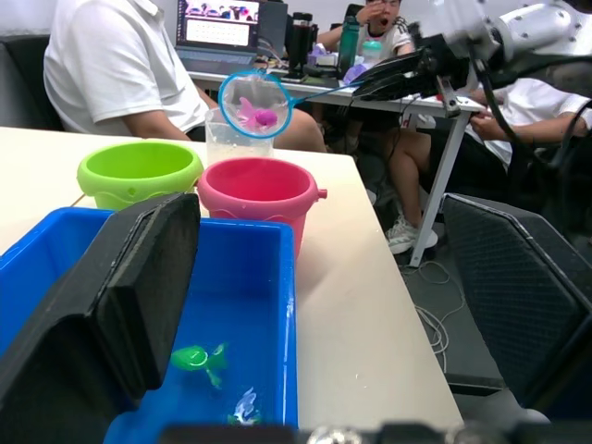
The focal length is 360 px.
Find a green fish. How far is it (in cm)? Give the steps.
Pixel: (194, 358)
Edges: (182, 369), (226, 366)
Span in the image = √((226 - 182)² + (369 - 366)²) = 44 px
Physical span ≈ 2.9 cm
Depth = focal length · physical span / span in the image = 360 · 2.9 / 44 = 23.7 cm
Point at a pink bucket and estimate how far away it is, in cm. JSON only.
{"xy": [255, 189], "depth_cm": 38.3}
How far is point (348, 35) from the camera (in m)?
1.286
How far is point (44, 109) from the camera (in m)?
0.861
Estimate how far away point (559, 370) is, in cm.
6.1
